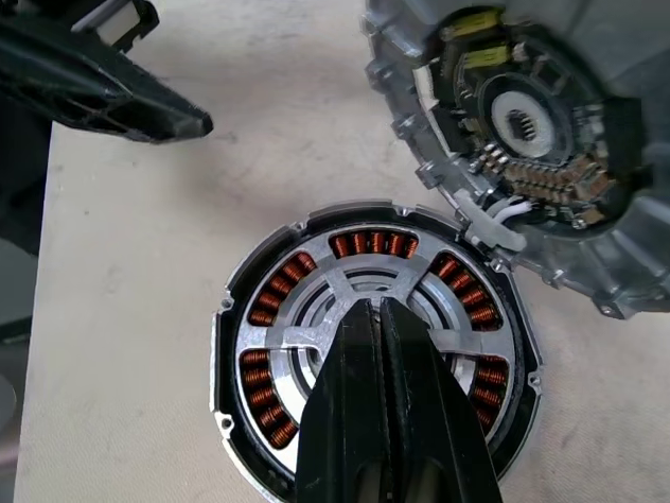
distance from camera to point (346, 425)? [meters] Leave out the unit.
0.063

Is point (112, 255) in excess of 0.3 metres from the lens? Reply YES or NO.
NO

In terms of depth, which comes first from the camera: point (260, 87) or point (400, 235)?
point (400, 235)

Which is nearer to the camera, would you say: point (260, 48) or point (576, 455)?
point (576, 455)

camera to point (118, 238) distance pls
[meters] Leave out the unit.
0.163

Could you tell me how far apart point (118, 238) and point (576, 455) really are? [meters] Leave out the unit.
0.170

